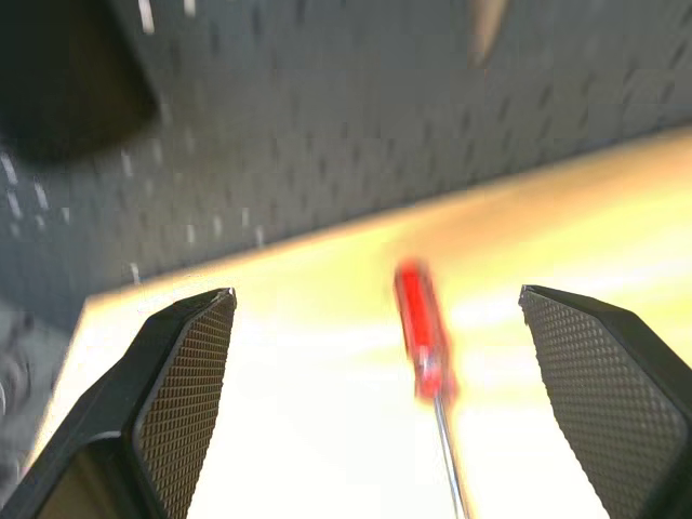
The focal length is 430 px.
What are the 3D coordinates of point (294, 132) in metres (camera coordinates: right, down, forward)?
(-0.032, -0.081, 0.264)

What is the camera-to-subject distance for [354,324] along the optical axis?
0.916ft

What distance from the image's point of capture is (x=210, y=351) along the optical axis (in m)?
0.087

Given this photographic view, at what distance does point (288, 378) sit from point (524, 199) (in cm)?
19.5

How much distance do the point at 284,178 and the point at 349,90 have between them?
8.0cm

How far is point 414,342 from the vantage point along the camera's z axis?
247 mm

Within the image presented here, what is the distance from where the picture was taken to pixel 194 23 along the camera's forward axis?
20.7 centimetres

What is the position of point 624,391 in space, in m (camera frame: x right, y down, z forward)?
(0.044, 0.021, 0.068)

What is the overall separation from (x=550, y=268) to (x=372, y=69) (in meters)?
0.153

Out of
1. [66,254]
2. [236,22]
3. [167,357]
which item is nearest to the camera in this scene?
[167,357]

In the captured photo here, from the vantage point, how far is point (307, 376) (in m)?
0.271

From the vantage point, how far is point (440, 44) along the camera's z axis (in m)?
0.221

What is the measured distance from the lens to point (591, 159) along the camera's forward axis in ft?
0.921

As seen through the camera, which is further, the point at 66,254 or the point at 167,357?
the point at 66,254

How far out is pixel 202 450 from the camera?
0.262 ft

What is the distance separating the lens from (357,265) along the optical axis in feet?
1.003

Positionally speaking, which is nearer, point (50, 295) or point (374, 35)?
point (374, 35)

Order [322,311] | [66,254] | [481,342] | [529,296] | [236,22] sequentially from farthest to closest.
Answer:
[66,254]
[322,311]
[481,342]
[236,22]
[529,296]

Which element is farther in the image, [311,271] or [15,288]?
[15,288]

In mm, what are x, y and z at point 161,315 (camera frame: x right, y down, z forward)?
(-34, 10, 79)

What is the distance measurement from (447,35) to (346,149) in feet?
0.294

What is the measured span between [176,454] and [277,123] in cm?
22.3

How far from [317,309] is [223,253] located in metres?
0.111
